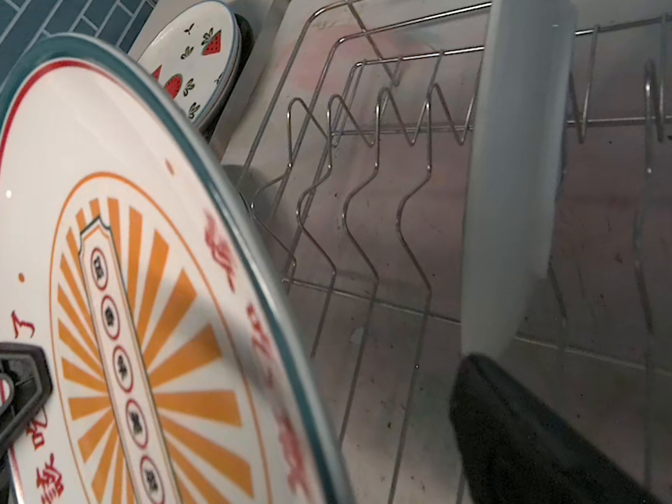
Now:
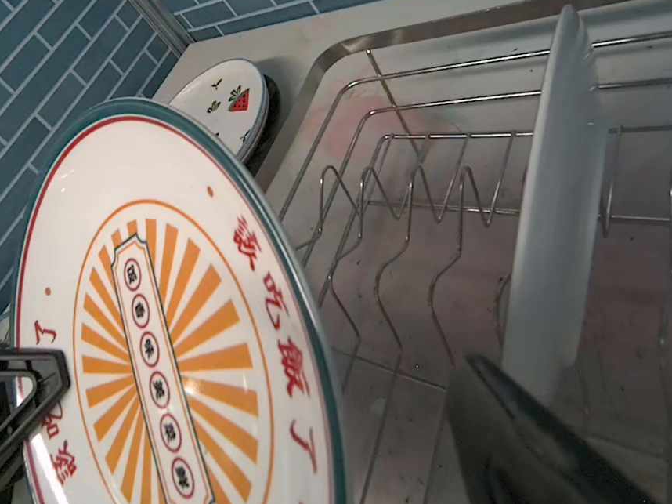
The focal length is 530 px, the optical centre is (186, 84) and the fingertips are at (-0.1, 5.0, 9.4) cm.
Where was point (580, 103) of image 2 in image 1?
[543, 3]
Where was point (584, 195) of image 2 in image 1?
[548, 102]
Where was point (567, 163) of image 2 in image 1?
[528, 69]
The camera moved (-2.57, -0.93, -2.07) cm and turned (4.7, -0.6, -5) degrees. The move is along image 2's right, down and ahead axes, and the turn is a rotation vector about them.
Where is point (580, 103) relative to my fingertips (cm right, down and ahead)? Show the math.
In image 1: (543, 3)
Lens distortion: small, but non-square pixels can throw off triangulation
Depth by eye ≈ 19.7 cm
Right of the camera = (x − centre x) × depth / focal length = (580 − 186) × 19.7 / 530 = 14.6 cm
Down from the camera = (y − centre y) × depth / focal length = (103 − 84) × 19.7 / 530 = 0.7 cm
From the fingertips = (right, down, depth) − fingertips = (14.6, 0.7, 19.7) − (-0.1, 5.0, 9.4) = (14.7, -4.3, 10.3) cm
Between the fingers? no
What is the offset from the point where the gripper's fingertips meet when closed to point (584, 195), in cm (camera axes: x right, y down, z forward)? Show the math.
In image 1: (548, 102)
Lens distortion: small
With the camera's turn undone = (548, 102) rotated by (-4.7, 0.6, 5) degrees = (554, 178)
Shift in x = 554 − 584 = -30 px
Pixels from centre = 554 − 186 = 368 px
Depth = (focal length × move right − pixels from centre × move ahead) / shift = (530 × (-2.57) − 368 × (-2.07)) / (-30) = (-1362.1 − (-761.76)) / (-30) = -600.34 / (-30) = 20.0 cm
Right of the camera ≈ 15.1 cm
Down from the camera ≈ 3.8 cm
From the fingertips = (right, down, depth) − fingertips = (15.1, 3.8, 20.0) − (-0.1, 5.0, 9.4) = (15.2, -1.2, 10.6) cm
Between the fingers? no
